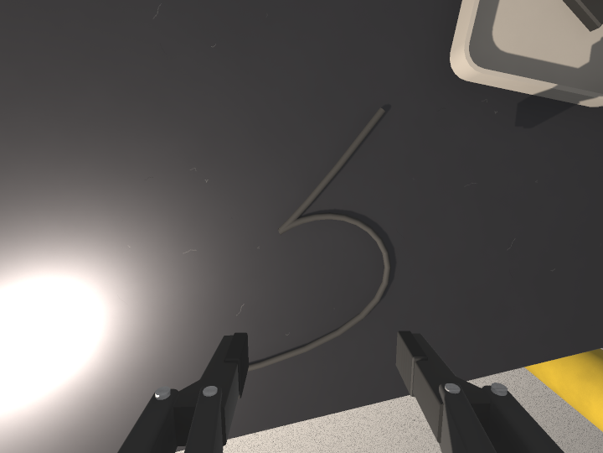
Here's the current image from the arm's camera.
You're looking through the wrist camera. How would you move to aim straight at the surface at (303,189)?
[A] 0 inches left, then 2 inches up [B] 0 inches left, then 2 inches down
[A] 0 inches left, then 2 inches up
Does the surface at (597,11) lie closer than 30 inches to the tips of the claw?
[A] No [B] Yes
[B] Yes
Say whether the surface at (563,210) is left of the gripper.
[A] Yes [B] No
[B] No
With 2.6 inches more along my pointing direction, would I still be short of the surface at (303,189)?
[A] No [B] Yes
[B] Yes
